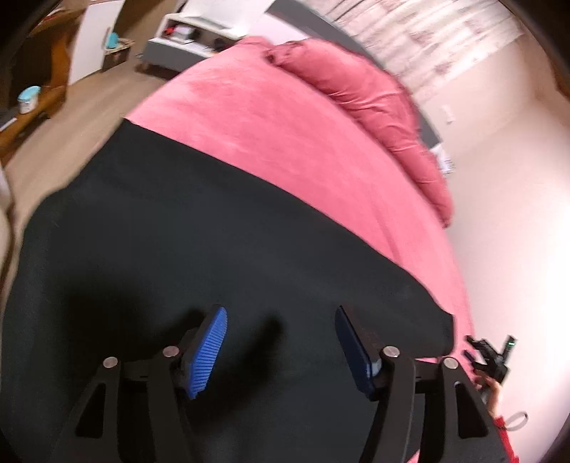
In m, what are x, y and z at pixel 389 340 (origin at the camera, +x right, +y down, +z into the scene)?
(0.149, 0.128, 0.260)

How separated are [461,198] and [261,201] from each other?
239.2 centimetres

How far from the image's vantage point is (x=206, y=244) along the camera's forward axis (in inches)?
6.60

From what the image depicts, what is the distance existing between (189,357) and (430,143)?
2315 mm

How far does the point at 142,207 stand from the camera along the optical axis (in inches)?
5.74

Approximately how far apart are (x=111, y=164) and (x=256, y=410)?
0.230 m

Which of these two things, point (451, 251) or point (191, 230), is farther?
point (451, 251)

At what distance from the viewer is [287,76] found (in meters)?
0.620

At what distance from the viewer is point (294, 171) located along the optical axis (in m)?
0.309

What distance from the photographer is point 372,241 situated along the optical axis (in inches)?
14.12

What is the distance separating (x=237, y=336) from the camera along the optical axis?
0.496ft

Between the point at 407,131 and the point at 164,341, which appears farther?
the point at 407,131

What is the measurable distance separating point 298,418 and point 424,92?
2.143 meters

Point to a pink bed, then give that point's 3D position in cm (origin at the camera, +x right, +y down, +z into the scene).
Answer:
(271, 118), at (-1.9, -24.1, 35.7)

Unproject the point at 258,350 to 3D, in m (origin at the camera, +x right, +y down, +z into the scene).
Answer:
(-0.018, 0.078, 0.154)

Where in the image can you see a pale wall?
(506, 199)

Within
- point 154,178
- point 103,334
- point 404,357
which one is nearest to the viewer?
point 404,357

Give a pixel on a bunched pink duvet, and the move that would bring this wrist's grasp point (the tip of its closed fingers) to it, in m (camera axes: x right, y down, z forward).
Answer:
(374, 103), offset (0.425, -0.694, 0.650)

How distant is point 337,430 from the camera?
15.2 centimetres

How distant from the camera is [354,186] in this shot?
42.4 centimetres
